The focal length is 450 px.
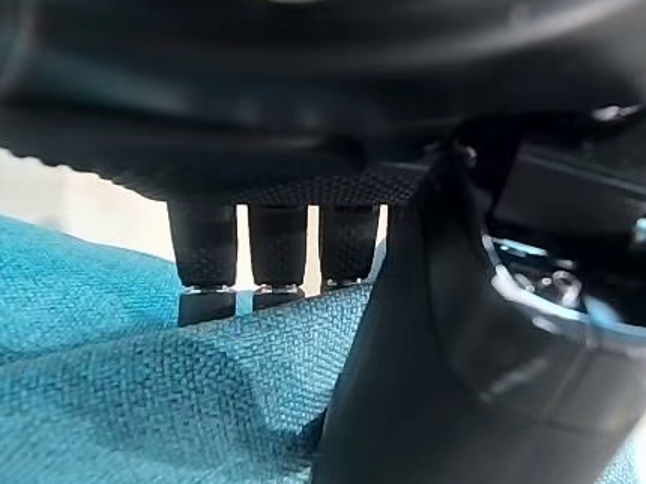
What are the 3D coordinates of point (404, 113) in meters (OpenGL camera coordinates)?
(0.011, 0.017, -0.062)

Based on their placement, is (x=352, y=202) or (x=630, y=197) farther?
(x=352, y=202)

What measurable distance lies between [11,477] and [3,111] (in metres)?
0.08

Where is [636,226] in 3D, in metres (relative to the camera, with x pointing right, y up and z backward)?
(0.046, 0.002, -0.066)

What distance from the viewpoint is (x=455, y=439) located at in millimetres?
74

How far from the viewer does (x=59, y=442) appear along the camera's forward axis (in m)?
0.10

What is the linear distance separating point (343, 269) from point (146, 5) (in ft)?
0.27

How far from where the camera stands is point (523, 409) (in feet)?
0.22

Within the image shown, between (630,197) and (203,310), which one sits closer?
(630,197)

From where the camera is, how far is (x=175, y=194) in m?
0.09

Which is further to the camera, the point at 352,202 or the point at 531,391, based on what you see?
the point at 352,202

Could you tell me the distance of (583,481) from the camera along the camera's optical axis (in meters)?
0.07

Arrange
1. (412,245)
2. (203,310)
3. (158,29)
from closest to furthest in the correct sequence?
(158,29) < (412,245) < (203,310)

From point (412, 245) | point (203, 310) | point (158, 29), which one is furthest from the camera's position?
point (203, 310)

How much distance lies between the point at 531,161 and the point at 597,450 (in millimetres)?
47

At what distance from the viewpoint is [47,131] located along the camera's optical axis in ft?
0.23

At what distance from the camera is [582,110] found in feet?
0.20

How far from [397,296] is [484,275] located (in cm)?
1.9

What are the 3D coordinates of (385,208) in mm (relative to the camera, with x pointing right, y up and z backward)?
(14, 8, -103)

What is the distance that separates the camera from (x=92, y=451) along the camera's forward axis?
0.10m

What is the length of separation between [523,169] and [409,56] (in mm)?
23

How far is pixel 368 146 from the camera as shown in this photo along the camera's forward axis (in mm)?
71
